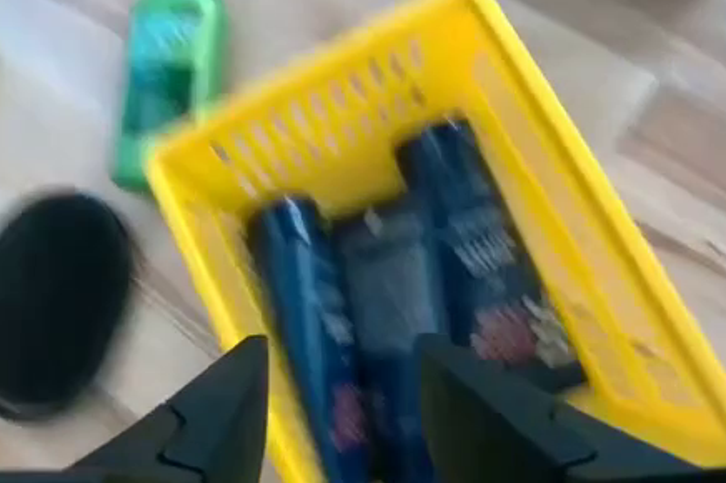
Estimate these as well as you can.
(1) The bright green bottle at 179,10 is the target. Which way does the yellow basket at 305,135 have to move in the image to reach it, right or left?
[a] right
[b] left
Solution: [b] left
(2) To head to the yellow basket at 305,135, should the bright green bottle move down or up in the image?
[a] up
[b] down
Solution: [b] down
